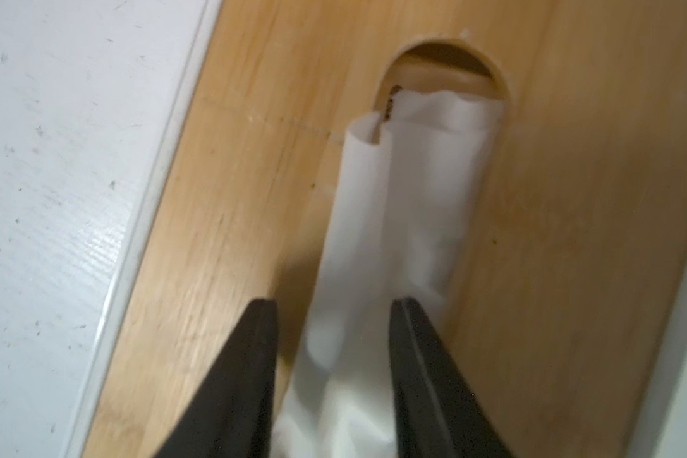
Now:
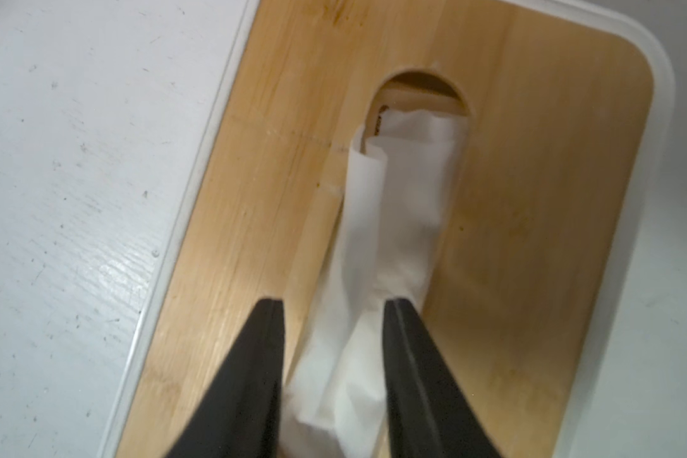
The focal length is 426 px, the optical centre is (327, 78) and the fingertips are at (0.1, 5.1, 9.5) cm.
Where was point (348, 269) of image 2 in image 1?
[349, 287]
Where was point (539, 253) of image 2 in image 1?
[593, 273]
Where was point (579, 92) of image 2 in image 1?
[651, 69]
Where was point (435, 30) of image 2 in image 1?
out of view
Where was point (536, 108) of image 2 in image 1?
[594, 90]
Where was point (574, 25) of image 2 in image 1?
out of view
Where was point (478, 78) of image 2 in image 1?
[520, 51]
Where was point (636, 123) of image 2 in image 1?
out of view
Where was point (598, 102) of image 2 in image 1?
[675, 82]
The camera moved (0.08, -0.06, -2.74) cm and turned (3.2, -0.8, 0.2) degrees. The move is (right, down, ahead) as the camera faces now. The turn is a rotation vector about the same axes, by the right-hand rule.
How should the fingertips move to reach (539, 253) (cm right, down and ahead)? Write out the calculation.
Match in image 1: (593, 273)
Lens distortion: small
Corrected for the turn = (593, 273) rotated by (-3.2, 0.8, -0.2) degrees = (610, 304)
Shift in x = 610 - 539 = 71 px
Pixels from centre = 610 - 327 = 283 px
Depth = (focal length * move right - pixels from centre * move ahead) / shift = (426 * 0.08 - 283 * (-2.74)) / 71 = (34.08 - (-775.42)) / 71 = 809.5 / 71 = 11.4 cm
Right of the camera ~ 5.7 cm
Down from the camera ~ 4.4 cm
From the fingertips = (right, down, depth) - fingertips = (5.7, 4.4, 11.4) - (0.1, 5.1, 9.5) = (5.6, -0.7, 1.9) cm
Is that point where the fingertips would close? no
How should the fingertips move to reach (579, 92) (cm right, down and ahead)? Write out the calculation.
Match in image 1: (651, 69)
Lens distortion: small
Corrected for the turn = (651, 69) rotated by (-3.2, 0.8, -0.2) degrees = (661, 92)
Shift in x = 661 - 579 = 82 px
Pixels from centre = 661 - 327 = 334 px
Depth = (focal length * move right - pixels from centre * move ahead) / shift = (426 * 0.08 - 334 * (-2.74)) / 82 = (34.08 - (-915.16)) / 82 = 949.24 / 82 = 11.6 cm
Right of the camera = (x - centre x) * depth / focal length = (579 - 327) * 11.6 / 426 = 6.9 cm
Down from the camera = (y - centre y) * depth / focal length = (92 - 78) * 11.6 / 426 = 0.4 cm
From the fingertips = (right, down, depth) - fingertips = (6.9, 0.4, 11.6) - (0.1, 5.1, 9.5) = (6.8, -4.7, 2.1) cm
Is that point where the fingertips would close? no
